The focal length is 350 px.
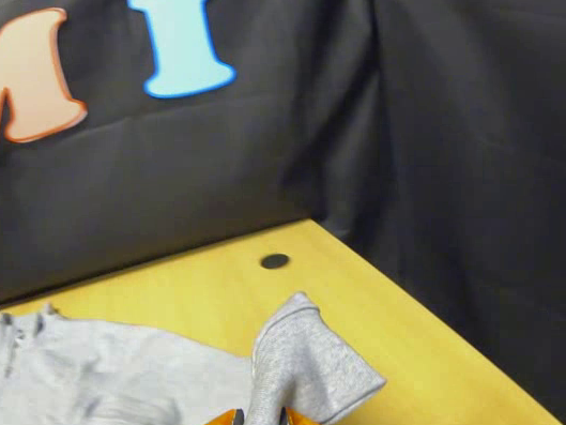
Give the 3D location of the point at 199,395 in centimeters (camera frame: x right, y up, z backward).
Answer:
(-9.0, -22.2, -31.5)

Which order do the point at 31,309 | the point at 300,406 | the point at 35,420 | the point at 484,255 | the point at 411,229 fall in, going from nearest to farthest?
the point at 300,406
the point at 35,420
the point at 31,309
the point at 484,255
the point at 411,229

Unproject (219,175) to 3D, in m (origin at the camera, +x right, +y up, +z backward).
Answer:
(-0.121, 0.085, -0.658)

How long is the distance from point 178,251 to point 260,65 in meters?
0.463

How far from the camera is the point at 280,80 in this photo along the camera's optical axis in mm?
677

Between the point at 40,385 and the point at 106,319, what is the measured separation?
0.174 m

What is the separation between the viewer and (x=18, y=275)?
0.517 meters

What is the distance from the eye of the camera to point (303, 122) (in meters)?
0.718

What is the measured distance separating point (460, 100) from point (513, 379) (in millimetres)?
780

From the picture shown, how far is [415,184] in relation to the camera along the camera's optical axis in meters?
0.825

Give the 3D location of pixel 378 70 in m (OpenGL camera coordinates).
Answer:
(0.245, 0.425, -0.797)

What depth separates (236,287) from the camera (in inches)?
20.61

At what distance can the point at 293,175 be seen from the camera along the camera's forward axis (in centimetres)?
73.4

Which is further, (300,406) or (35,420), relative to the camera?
(35,420)

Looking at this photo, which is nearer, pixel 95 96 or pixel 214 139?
pixel 95 96

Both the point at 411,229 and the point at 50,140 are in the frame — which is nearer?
the point at 50,140

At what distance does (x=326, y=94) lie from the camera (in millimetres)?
738

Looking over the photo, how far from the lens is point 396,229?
0.902m

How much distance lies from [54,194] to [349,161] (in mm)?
630

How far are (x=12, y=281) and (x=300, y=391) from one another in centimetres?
66.2

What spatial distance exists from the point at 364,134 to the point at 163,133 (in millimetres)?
459

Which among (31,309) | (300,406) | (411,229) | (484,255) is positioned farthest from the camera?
(411,229)

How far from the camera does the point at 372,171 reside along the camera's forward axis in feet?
2.718
